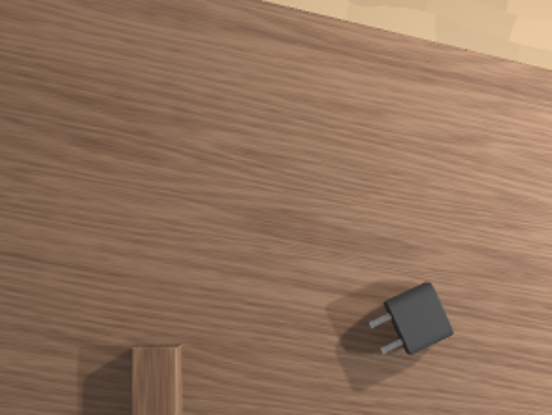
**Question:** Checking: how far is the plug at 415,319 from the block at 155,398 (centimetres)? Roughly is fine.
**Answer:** 17 centimetres

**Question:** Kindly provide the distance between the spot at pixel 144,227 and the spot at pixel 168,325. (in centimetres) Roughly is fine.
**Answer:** 7 centimetres

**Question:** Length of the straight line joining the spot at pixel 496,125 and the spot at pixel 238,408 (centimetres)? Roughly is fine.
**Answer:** 26 centimetres

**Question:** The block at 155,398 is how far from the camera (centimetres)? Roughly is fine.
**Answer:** 41 centimetres

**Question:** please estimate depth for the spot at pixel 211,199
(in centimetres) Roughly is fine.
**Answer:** 43 centimetres

